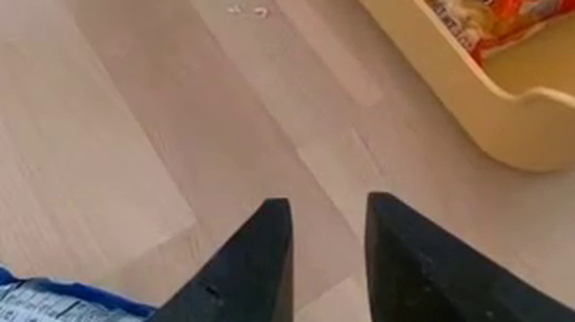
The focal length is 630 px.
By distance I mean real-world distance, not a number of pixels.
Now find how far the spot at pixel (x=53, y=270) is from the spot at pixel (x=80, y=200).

Approximately 28 millimetres.

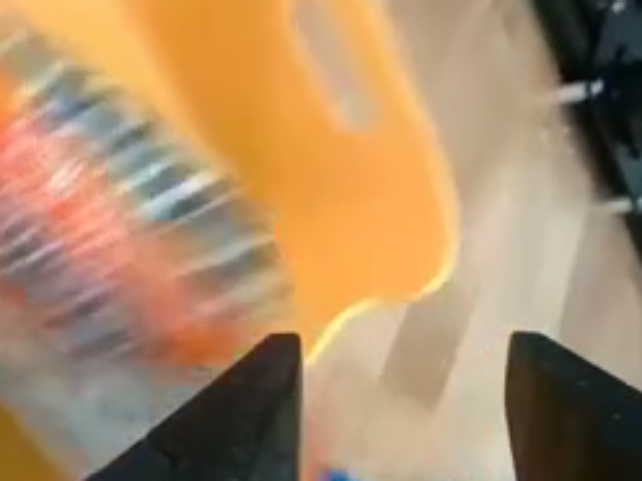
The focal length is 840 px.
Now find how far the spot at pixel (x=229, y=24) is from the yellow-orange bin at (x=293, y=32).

Approximately 21 millimetres.

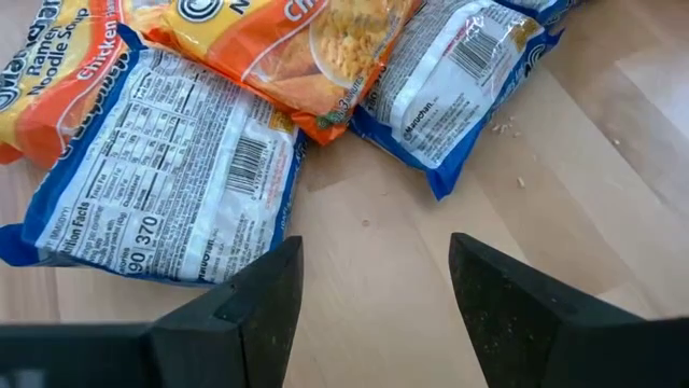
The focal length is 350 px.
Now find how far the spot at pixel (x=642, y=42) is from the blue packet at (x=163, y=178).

Approximately 335 millimetres.

